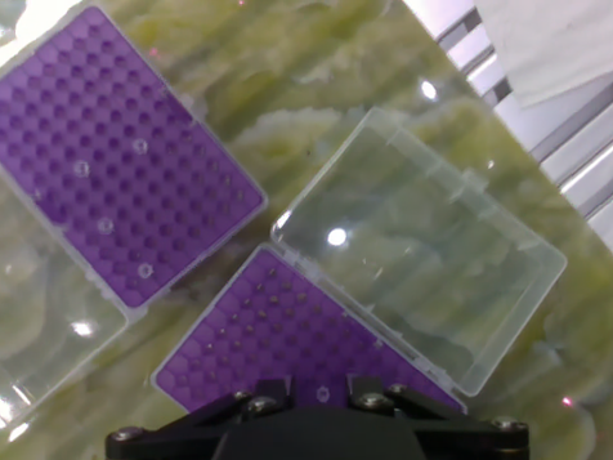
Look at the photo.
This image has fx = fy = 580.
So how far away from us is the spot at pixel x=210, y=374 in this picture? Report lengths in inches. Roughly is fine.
The spot at pixel x=210, y=374 sits about 10 inches away.
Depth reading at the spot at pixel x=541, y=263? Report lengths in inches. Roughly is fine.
I'd estimate 12 inches.
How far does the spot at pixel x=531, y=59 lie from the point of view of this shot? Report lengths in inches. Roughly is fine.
Around 12 inches.
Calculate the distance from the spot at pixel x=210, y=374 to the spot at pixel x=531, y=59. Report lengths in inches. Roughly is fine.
They're about 9 inches apart.
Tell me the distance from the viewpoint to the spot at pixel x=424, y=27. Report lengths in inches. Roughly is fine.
About 12 inches.
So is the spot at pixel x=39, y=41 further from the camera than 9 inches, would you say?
Yes
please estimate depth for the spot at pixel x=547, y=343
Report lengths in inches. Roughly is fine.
Maybe 12 inches.
